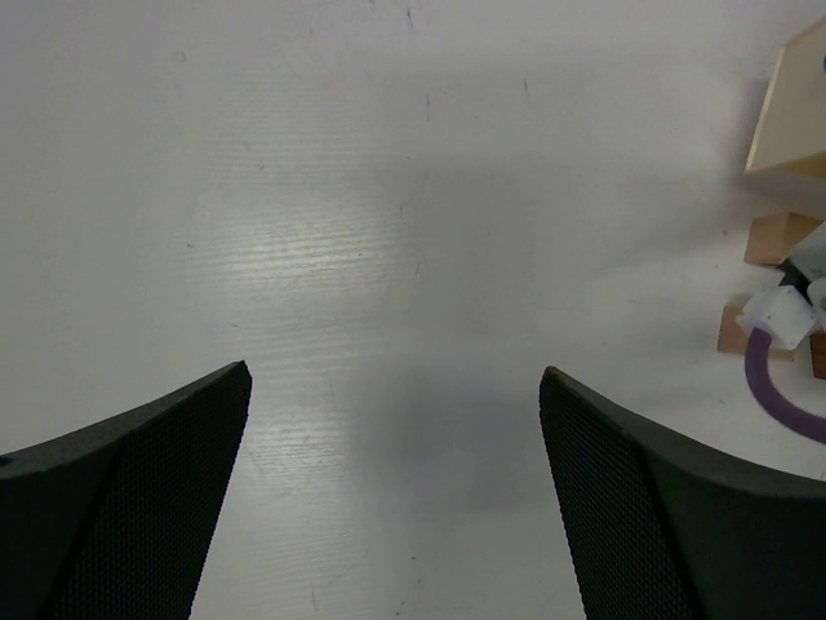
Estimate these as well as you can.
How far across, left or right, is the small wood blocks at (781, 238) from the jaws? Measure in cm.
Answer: Right: 23.2 cm.
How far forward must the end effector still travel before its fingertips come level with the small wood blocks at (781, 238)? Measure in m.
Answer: 0.153 m.
